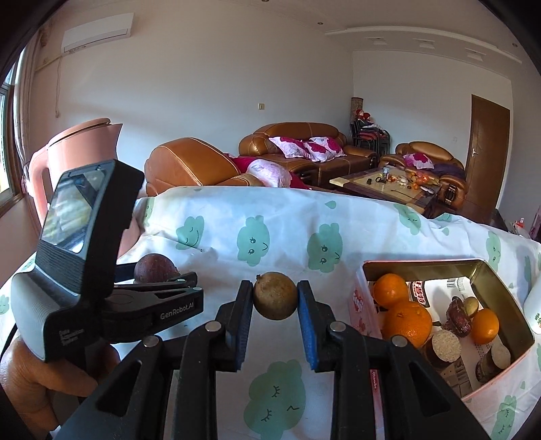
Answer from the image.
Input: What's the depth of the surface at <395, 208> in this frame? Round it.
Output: The camera is 24 cm from the surface at <395, 208>.
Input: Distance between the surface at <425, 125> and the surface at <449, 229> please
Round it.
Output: About 425 cm, straight-line.
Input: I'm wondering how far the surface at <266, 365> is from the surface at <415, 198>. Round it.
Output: That's roughly 167 cm.
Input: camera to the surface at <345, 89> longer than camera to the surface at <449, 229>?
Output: yes
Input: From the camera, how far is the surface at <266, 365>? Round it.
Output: The depth is 14 cm.
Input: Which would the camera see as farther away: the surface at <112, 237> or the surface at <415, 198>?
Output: Farther: the surface at <415, 198>
